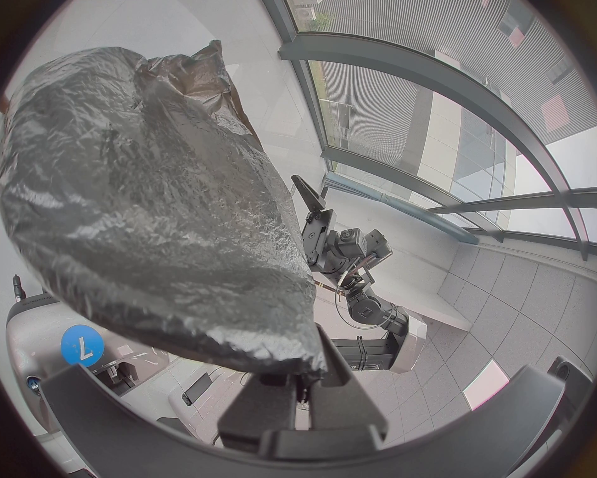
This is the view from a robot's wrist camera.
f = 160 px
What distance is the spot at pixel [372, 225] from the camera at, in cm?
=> 267.5 centimetres.
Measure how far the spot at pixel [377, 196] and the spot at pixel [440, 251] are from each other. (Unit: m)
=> 1.581 metres.
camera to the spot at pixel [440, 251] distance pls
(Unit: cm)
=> 237.3 centimetres.
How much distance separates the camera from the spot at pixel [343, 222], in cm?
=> 283.9 centimetres.
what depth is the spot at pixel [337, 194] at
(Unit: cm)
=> 283.2 centimetres.
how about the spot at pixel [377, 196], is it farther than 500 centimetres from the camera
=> No.
